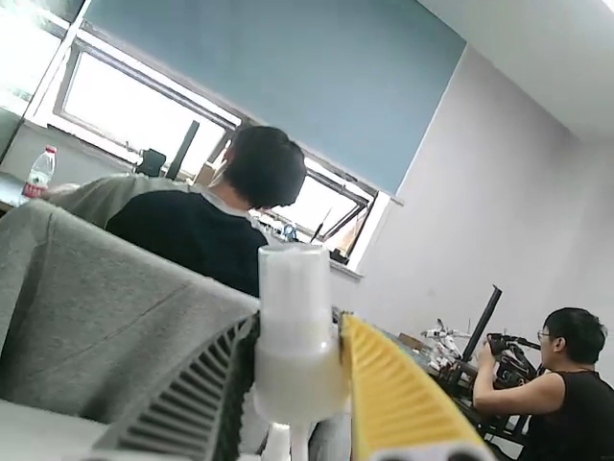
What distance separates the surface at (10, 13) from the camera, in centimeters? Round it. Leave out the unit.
121
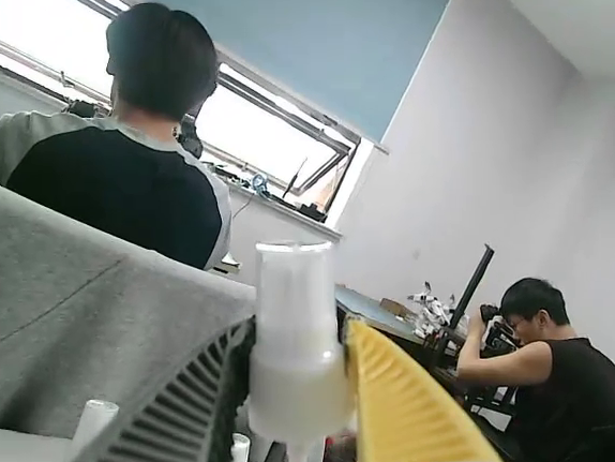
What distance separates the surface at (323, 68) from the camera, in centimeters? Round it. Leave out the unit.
172
